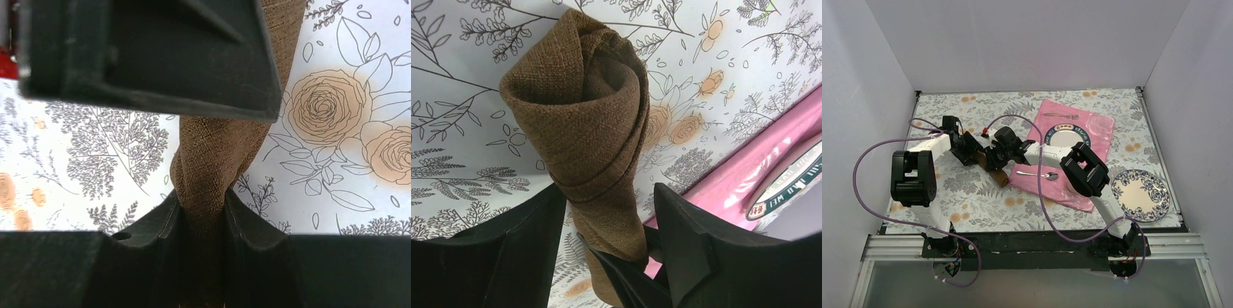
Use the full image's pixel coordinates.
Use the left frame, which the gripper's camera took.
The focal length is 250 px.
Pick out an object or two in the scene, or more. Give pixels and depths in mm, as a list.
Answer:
- brown napkin (215, 151): 112 mm
- floral table cover (334, 116): 128 mm

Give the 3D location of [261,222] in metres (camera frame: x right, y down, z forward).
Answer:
(0.019, 0.023, 0.088)

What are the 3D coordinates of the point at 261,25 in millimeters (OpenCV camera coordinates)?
(17, -40, 77)

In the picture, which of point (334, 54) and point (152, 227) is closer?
point (152, 227)

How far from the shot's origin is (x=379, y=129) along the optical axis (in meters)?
0.120

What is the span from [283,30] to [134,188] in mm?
138

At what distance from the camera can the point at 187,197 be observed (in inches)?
4.64

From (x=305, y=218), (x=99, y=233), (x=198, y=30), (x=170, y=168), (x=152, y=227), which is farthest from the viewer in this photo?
(x=170, y=168)

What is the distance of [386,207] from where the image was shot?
0.121m

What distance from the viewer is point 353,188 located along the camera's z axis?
0.126 m

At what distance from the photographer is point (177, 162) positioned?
0.399 feet

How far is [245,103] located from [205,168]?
0.044 m

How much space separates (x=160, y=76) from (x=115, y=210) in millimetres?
164

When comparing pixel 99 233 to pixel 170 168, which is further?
pixel 170 168

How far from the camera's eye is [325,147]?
0.130 meters

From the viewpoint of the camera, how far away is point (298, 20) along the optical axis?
4.88 inches

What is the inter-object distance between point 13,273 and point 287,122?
13.1 cm

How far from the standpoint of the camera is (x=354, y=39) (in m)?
0.122
